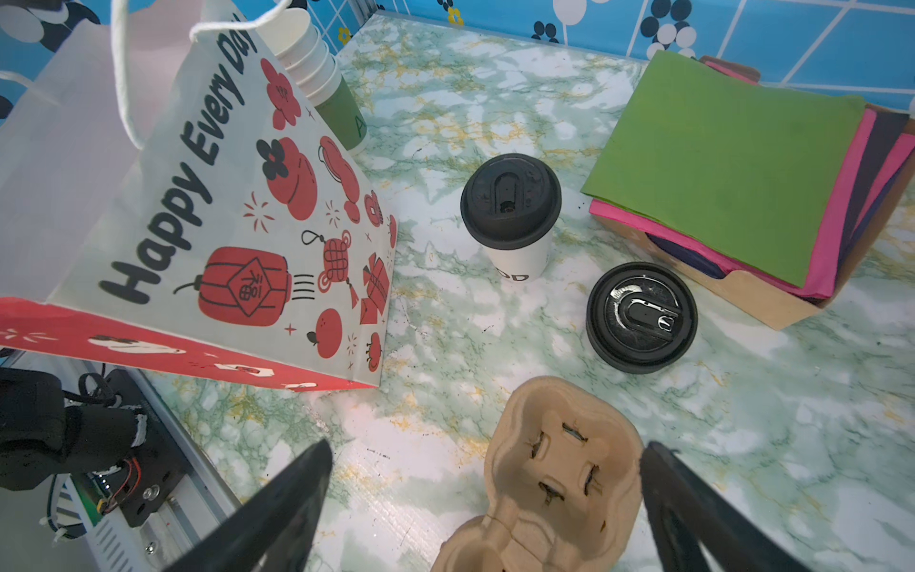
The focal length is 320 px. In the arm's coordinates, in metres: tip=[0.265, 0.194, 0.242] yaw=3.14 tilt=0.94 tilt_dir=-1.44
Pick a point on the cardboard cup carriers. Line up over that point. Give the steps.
Cardboard cup carriers: pixel (559, 474)
Where the gripper would land: (521, 450)
Gap right in the image ≈ 0.028 m
Gap up in the image ≈ -0.017 m
Image right, in the arm's axes = (cos(yaw), sin(yaw)) = (cos(3.14), sin(3.14)) = (-1.000, 0.002)
Image up, in the arm's axes = (-sin(yaw), cos(yaw)) = (-0.002, -1.000)
Move = gap right · image right + gap up · image up = 0.028 · (-1.000, 0.002) + (-0.017) · (-0.002, -1.000) = (-0.028, 0.017) m
Target = tip + move = (0.265, 0.194) + (-0.028, 0.017) = (0.237, 0.211) m
Length of the move = √((-0.028)² + 0.017²) = 0.033 m
Lined up before moving (within 0.02 m)? 0.033 ≥ 0.02, so no
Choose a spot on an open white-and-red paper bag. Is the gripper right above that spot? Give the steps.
Open white-and-red paper bag: pixel (198, 222)
Where the gripper would land: (521, 450)
Gap right in the image ≈ -0.149 m
Gap up in the image ≈ 0.102 m
Image right, in the arm's axes = (cos(yaw), sin(yaw)) = (cos(3.14), sin(3.14)) = (-1.000, 0.002)
Image up, in the arm's axes = (-sin(yaw), cos(yaw)) = (-0.002, -1.000)
Move = gap right · image right + gap up · image up = -0.149 · (-1.000, 0.002) + 0.102 · (-0.002, -1.000) = (0.149, -0.102) m
Target = tip + move = (0.265, 0.194) + (0.149, -0.102) = (0.414, 0.092) m
Length of the move = √(0.149² + (-0.102)²) = 0.181 m
Lined up (within 0.02 m)? 0.181 ≥ 0.02, so no
